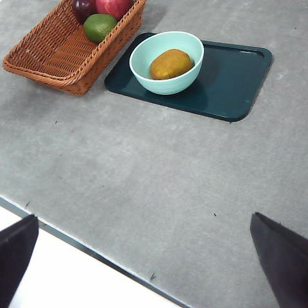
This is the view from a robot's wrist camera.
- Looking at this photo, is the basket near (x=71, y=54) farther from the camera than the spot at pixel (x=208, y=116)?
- yep
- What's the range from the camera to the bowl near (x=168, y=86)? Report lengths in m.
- 0.450 m
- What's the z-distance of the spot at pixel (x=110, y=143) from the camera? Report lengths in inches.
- 18.3 in
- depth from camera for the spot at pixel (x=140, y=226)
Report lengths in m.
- 0.378 m
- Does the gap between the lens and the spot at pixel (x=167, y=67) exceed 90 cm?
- nope
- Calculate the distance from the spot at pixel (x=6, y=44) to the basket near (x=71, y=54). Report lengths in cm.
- 21.5 cm
